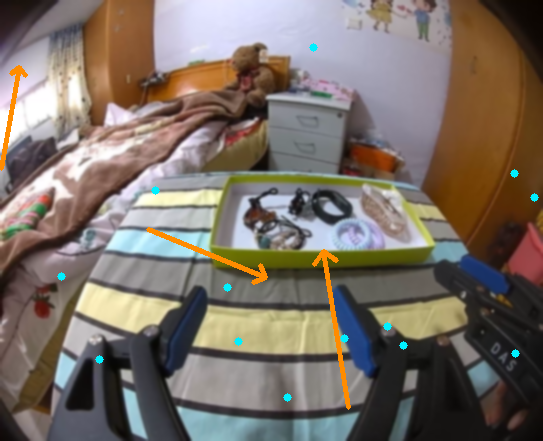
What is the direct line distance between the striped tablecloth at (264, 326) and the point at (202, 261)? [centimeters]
That's roughly 10.2 centimeters.
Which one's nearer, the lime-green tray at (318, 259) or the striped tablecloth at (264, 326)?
The striped tablecloth is closer.
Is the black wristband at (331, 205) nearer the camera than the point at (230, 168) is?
Yes.
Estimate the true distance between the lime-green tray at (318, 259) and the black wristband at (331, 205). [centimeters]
~13.1 centimeters
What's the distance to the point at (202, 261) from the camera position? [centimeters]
22.8 centimeters from the camera.
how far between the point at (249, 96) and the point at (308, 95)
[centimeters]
About 31.5 centimeters, straight-line.
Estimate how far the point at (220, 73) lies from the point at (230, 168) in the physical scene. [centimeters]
They're about 102.5 centimeters apart.
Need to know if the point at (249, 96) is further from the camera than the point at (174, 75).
No.
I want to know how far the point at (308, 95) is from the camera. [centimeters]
I'd say 93.3 centimeters.
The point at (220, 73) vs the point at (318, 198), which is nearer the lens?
That would be the point at (318, 198).
